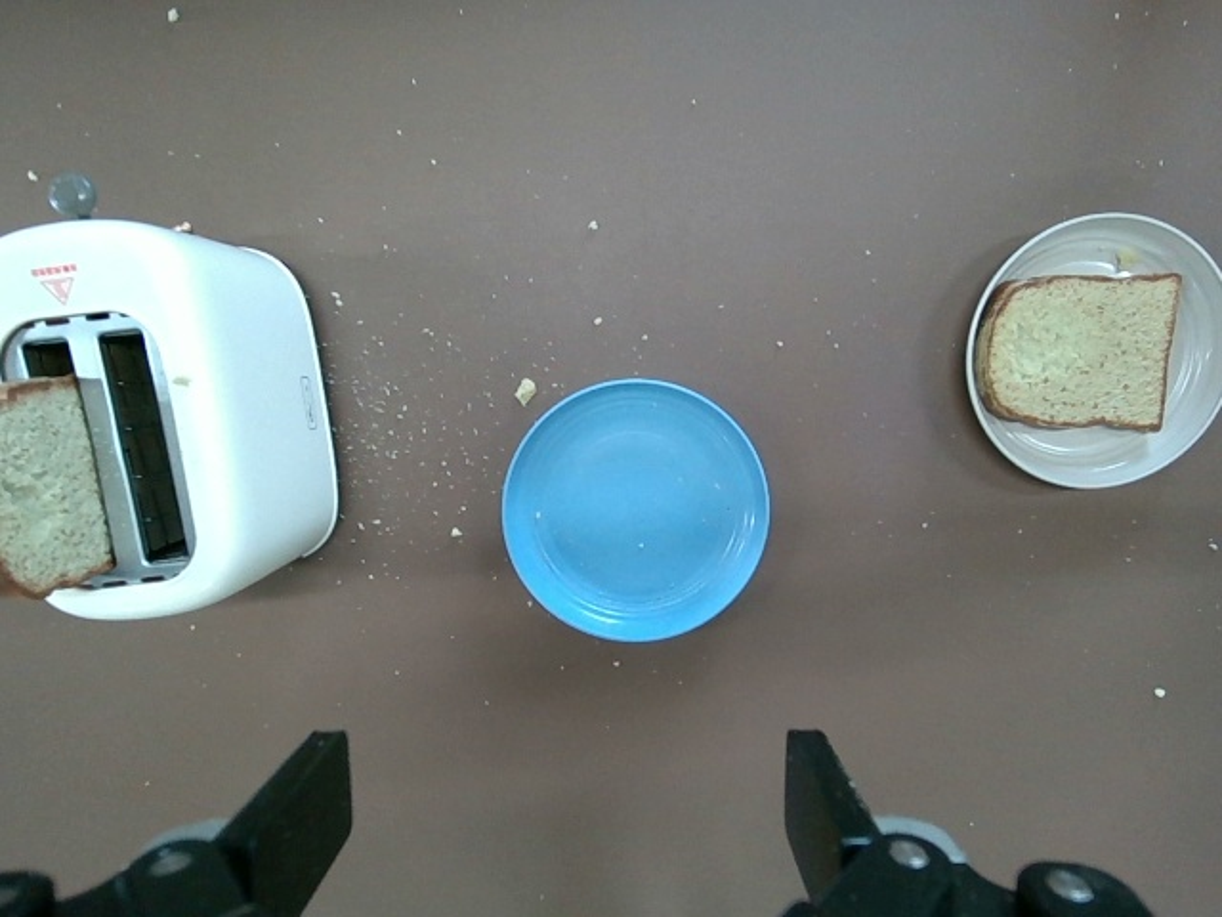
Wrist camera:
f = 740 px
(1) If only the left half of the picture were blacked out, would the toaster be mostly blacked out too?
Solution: yes
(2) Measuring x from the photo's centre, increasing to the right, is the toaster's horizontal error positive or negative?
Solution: negative
